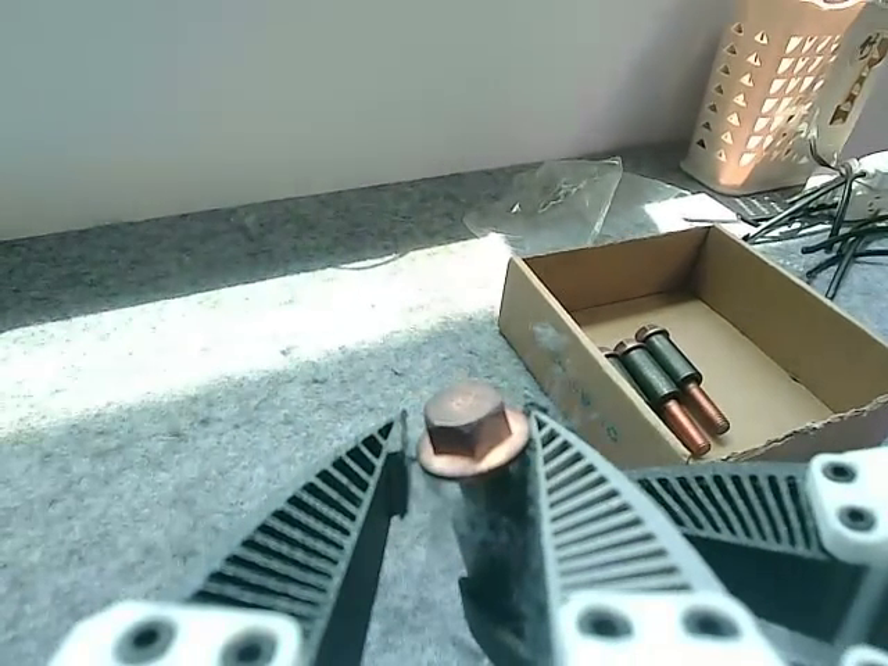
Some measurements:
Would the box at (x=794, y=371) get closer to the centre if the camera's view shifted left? No.
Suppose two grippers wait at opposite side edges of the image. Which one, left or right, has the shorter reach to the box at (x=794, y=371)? Right.
